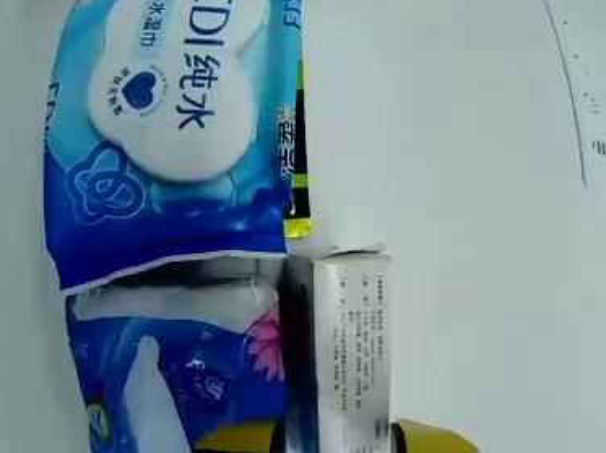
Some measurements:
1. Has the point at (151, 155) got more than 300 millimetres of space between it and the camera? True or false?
False.
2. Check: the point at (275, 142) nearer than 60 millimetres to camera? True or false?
False.
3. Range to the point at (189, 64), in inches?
4.8
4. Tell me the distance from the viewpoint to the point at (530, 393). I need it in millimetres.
190
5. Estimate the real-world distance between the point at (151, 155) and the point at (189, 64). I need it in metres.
0.040
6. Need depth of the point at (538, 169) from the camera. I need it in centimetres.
19.8
